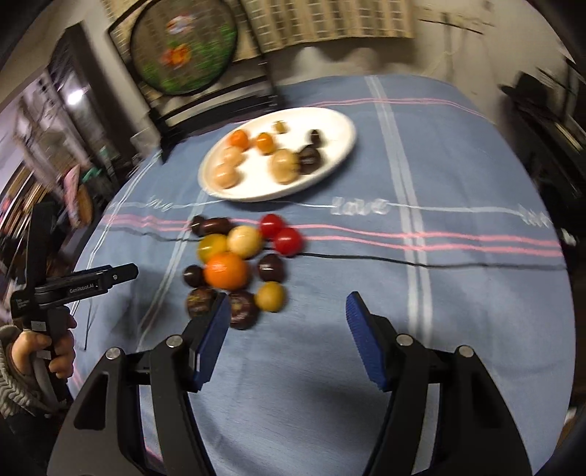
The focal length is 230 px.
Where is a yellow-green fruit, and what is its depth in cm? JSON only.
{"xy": [269, 298], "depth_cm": 20.3}
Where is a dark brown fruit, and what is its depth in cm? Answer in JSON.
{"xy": [271, 266], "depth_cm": 22.3}
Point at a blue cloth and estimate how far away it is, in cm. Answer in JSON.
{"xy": [430, 185], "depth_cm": 23.0}
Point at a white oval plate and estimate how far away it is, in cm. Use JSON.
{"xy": [257, 185], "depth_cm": 32.3}
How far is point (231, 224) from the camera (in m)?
0.275
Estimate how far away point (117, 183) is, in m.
1.387
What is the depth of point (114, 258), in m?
0.344
